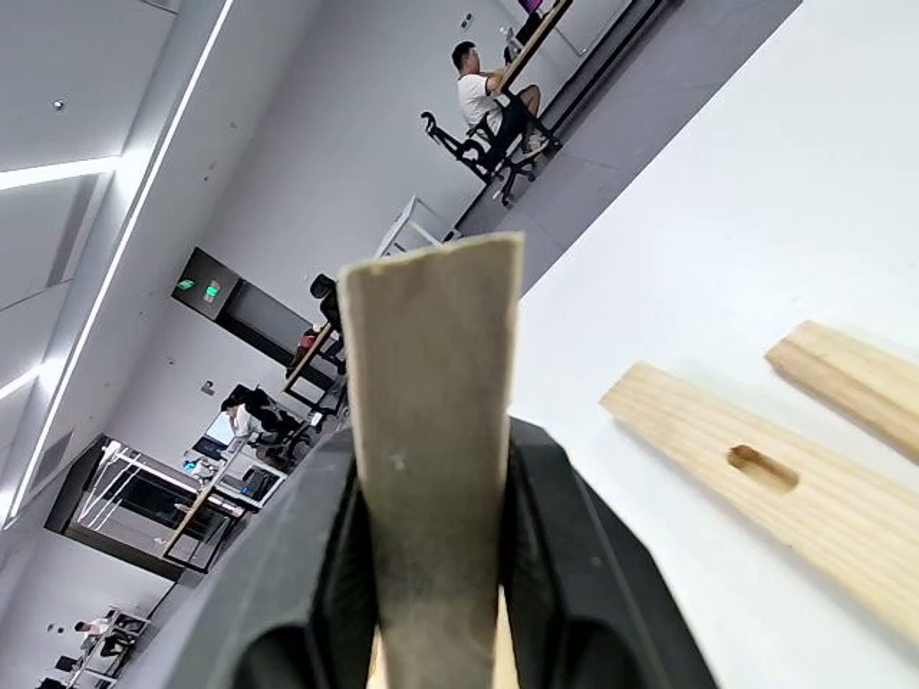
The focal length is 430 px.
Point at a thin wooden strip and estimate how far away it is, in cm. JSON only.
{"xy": [840, 516], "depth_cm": 15.5}
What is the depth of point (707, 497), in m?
0.208
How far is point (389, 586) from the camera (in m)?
0.073
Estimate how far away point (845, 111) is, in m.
0.267
